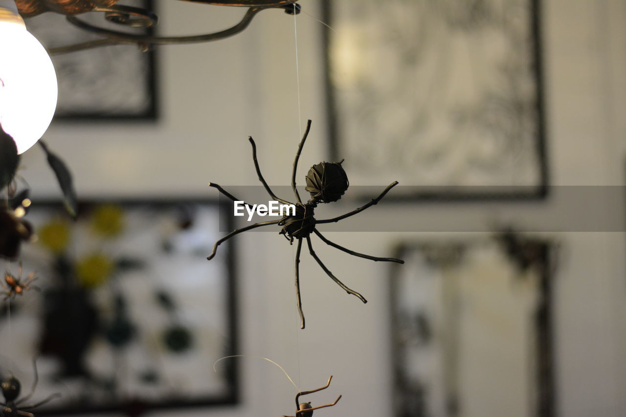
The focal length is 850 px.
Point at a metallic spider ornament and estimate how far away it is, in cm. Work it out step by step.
Location: (304, 218)
Endpoints: (250, 137), (364, 302)
Apparent span = √((364 − 250)² + (302 − 137)²) = 201 px
True span ≈ 10.0 cm
Distance from the camera = focal length × true span ÷ apparent span = 850 × 10.0 ÷ 201 = 42.3 cm
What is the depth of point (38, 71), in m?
0.37
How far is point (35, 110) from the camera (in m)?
0.38
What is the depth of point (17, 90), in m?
0.37
